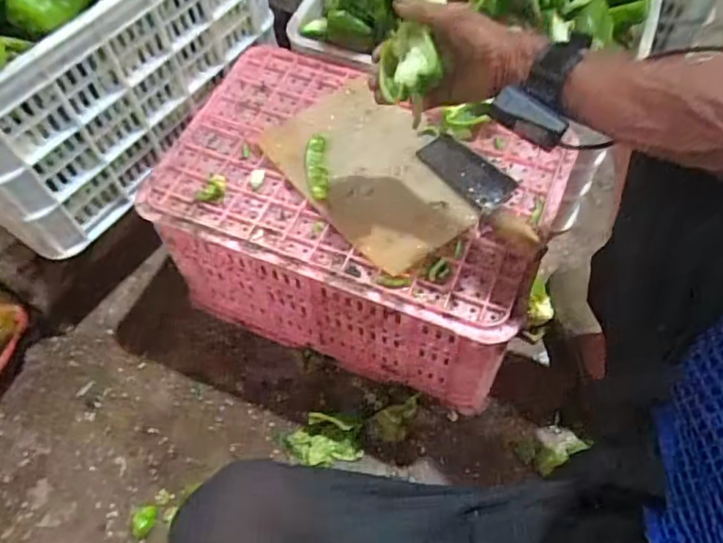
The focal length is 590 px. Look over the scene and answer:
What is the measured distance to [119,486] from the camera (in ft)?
2.785

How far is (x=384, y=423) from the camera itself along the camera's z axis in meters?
0.869

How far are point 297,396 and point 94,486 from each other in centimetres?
31.4

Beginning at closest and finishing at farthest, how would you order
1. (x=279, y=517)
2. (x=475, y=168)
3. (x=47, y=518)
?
1. (x=279, y=517)
2. (x=475, y=168)
3. (x=47, y=518)

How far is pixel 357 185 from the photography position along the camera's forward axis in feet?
2.424

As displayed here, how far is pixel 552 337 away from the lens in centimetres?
89.1

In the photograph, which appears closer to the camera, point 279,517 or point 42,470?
point 279,517

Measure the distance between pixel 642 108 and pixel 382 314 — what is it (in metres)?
0.369

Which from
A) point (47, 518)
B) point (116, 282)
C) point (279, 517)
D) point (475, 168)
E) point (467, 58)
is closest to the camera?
point (279, 517)

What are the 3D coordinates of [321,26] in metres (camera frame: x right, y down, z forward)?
(-0.064, -0.391, 0.938)

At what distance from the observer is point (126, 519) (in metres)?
0.827

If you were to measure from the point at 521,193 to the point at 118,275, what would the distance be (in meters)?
0.694

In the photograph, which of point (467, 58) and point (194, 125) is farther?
point (194, 125)

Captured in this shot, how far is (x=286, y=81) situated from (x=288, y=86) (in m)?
0.012

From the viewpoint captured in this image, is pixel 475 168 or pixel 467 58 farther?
pixel 475 168

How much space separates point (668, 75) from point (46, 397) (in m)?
0.933

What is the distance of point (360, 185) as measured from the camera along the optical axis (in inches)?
29.11

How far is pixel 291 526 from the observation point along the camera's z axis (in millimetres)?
361

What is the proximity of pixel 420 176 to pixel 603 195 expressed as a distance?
487mm

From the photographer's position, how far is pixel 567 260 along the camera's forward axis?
1.009 meters

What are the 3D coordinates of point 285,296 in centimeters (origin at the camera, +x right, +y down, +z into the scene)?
(-10.4, 3.4, 80.5)

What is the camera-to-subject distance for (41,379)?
0.933 meters

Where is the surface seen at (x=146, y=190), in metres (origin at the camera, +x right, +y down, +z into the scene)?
(-0.279, -0.106, 0.765)
